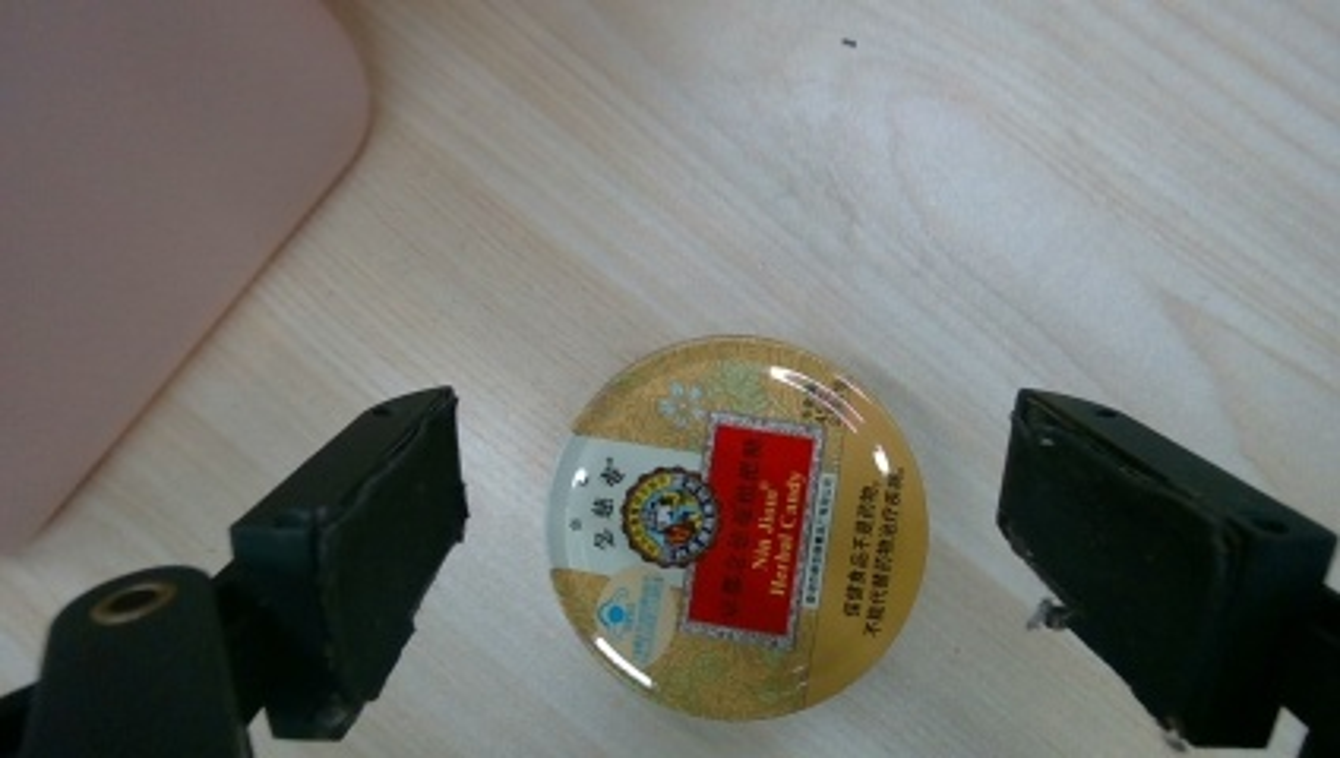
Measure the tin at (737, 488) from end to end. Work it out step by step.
Actual size ≈ 6.9 cm
Edges: (737, 339), (737, 718)
Size in the image = 718 − 339 = 379 px
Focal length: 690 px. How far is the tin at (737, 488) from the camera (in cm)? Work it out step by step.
Distance = focal length × actual size ÷ size in the image = 690 × 6.9 ÷ 379 = 12.6 cm
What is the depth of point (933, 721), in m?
0.144
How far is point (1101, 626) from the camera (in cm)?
7.2
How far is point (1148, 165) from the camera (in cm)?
14.5
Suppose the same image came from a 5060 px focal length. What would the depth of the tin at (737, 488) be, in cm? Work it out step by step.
Distance = focal length × actual size ÷ size in the image = 5060 × 6.9 ÷ 379 = 92.1 cm
